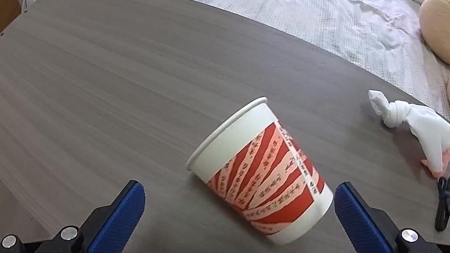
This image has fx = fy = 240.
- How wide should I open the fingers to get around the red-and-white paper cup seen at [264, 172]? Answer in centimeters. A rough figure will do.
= 6
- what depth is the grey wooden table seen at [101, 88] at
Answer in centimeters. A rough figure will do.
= 21
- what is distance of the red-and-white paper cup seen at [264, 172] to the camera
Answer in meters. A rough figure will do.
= 0.13
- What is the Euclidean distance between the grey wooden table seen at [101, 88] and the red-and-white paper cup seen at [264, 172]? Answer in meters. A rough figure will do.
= 0.18
